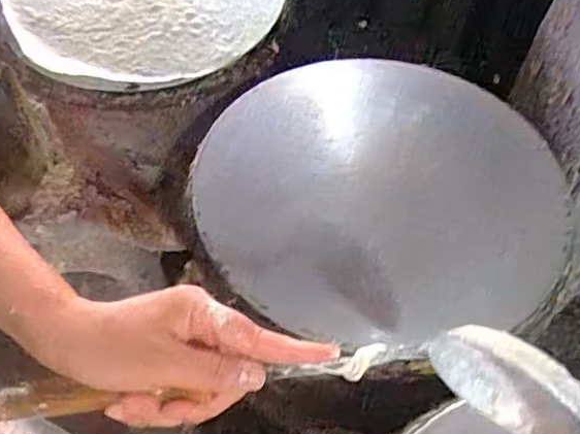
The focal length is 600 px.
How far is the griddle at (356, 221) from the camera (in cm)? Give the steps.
Edge pixels: (189, 197), (569, 199)
Real size ~ 41.4 cm
Size in pixels = sqrt((569 - 189)**2 + (199 - 197)**2) = 380 px
Depth = focal length * real size / size in pixels = 600 * 41.4 / 380 = 65.4 cm
